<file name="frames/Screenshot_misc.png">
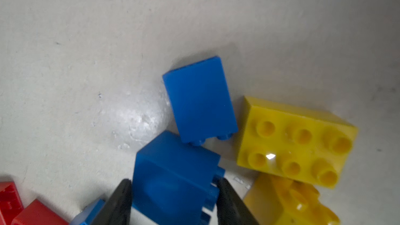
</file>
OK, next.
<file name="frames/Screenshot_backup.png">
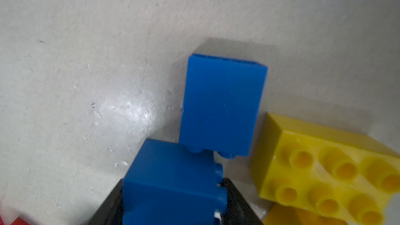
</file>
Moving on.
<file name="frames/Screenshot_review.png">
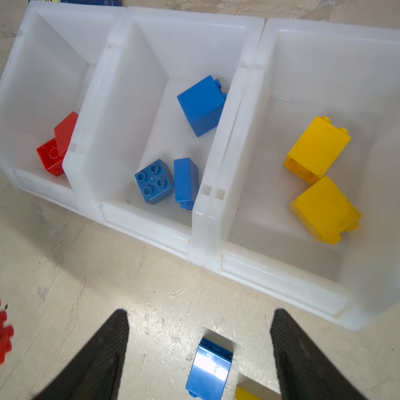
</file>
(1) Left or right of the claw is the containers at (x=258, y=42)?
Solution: Right
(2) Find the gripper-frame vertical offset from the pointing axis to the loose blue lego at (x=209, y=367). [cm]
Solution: Down by 13.0 cm
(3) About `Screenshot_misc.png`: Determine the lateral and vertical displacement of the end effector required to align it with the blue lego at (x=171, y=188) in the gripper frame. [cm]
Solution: Left by 0.1 cm / up by 0.9 cm
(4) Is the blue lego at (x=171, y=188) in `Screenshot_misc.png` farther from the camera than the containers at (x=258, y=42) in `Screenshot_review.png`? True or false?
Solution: False
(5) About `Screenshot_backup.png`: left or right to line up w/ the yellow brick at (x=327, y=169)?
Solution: Right
